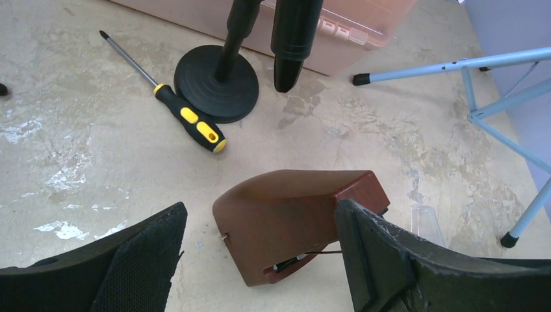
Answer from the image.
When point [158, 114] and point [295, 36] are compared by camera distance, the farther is point [158, 114].
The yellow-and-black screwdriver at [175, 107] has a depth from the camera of 31.9cm.
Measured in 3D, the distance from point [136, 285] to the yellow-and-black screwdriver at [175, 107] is 25.8cm.
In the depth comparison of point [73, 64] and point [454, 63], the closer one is point [73, 64].
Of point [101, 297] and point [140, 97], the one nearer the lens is point [101, 297].
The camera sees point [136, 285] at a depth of 9.2cm.
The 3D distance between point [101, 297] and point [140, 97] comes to 29.9cm.
